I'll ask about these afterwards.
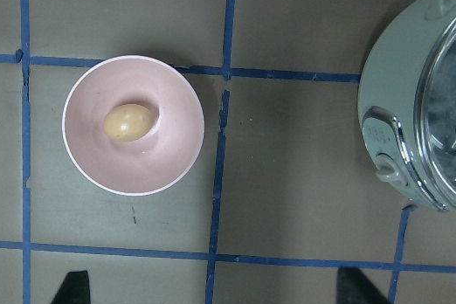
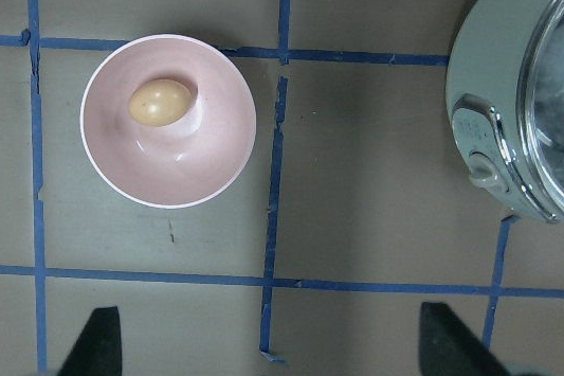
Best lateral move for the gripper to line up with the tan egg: left.
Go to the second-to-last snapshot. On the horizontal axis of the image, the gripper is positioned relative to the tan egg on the right.
